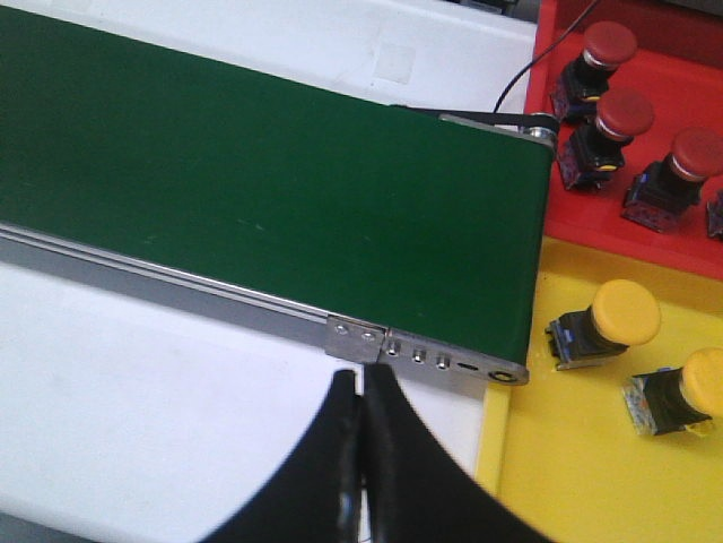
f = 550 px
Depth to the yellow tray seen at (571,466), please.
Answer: Approx. 0.344 m.
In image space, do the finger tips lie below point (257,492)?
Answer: No.
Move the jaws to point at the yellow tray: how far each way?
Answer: 0.126 m to the right, 0.169 m down.
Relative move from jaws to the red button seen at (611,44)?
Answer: 0.173 m to the right, 0.073 m up, 0.326 m forward.
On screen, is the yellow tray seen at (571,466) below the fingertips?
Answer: Yes.
